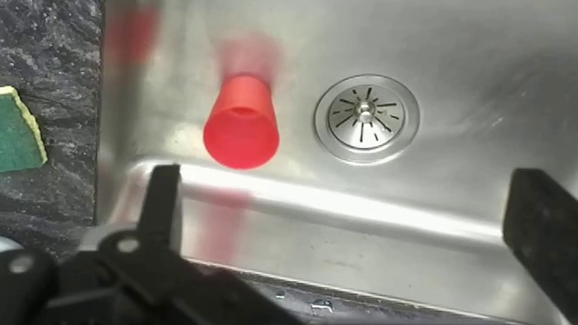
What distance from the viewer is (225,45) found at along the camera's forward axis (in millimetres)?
630

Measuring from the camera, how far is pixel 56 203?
0.58 metres

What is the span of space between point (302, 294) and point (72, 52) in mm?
339

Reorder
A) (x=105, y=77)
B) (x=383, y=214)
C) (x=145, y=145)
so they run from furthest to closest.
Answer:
(x=383, y=214) → (x=145, y=145) → (x=105, y=77)

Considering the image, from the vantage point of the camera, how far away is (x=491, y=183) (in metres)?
0.72

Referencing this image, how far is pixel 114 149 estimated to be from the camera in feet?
2.03

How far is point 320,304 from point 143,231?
54.9 centimetres

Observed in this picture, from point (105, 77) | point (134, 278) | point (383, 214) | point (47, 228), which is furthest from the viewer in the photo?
point (383, 214)

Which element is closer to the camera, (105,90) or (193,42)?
(105,90)

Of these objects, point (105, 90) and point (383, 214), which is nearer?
point (105, 90)

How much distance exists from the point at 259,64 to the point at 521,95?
0.918 feet

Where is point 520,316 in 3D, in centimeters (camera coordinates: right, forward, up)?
(25.6, 71.1, -17.0)

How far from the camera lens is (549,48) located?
2.046 feet

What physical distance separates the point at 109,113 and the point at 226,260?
203 mm

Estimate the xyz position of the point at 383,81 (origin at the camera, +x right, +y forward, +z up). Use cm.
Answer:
(10.1, 65.8, 8.9)

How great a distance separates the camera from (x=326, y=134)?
0.70m

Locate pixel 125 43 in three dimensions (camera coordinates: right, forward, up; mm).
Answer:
(-159, 567, 116)

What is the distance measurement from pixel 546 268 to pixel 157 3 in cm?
52.9

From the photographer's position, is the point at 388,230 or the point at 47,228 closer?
the point at 47,228

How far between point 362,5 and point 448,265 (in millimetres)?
325

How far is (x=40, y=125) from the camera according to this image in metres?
0.52

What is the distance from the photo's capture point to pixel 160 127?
679 mm

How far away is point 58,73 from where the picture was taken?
0.49 meters
